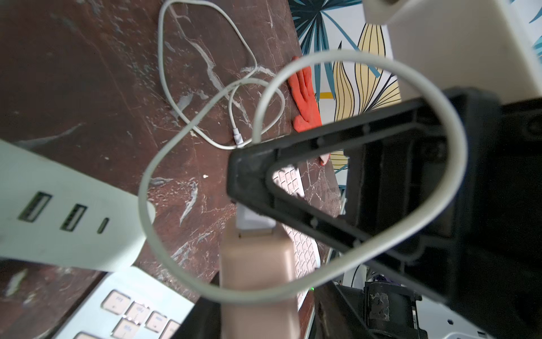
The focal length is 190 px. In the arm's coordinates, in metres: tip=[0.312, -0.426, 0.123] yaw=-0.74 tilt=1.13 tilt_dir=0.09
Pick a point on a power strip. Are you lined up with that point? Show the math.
Power strip: at (70, 219)
Where the gripper would land, going straight down: (270, 276)
Gap right in the picture: about -0.063 m
Gap up in the picture: about 0.026 m
Picture right, in the arm's axes = (cos(yaw), sin(yaw)) = (cos(-0.74), sin(-0.74)) = (0.738, -0.674)
Picture up, in the arm's axes = (-sin(yaw), cos(yaw)) = (0.674, 0.738)
Move = gap right * picture right + gap up * picture up = -0.063 * (0.738, -0.674) + 0.026 * (0.674, 0.738) = (-0.029, 0.062) m
New position = tip + move = (0.312, -0.426) + (-0.029, 0.062) = (0.283, -0.364) m
Length of the move = sqrt((-0.029)^2 + 0.062^2) = 0.068 m
Lined up (within 0.02 m)? 0.068 >= 0.02, so no
